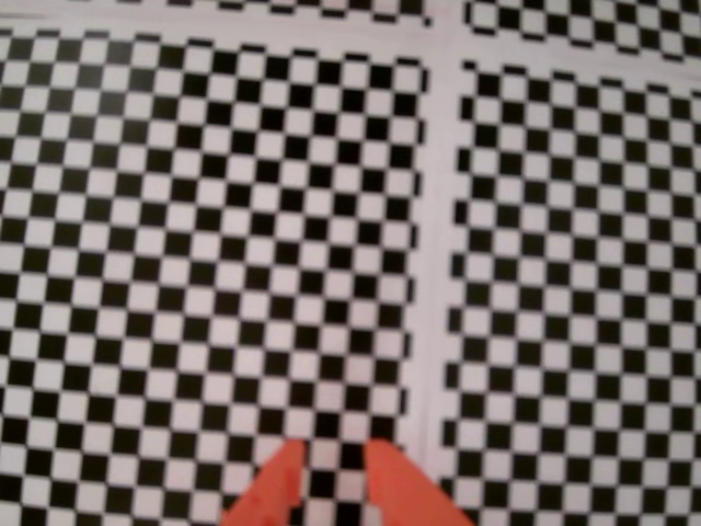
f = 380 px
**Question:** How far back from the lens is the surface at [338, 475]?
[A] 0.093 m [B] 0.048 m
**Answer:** [A]

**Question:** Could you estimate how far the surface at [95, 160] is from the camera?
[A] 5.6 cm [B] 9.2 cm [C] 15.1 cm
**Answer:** [B]

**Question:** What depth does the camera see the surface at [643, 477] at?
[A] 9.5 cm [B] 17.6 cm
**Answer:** [A]

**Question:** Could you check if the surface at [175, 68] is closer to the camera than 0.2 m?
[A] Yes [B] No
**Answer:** [A]

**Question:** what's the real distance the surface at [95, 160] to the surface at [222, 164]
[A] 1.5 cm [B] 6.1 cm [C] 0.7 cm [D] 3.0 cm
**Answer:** [D]

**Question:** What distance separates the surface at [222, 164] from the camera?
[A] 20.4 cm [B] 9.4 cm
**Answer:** [B]

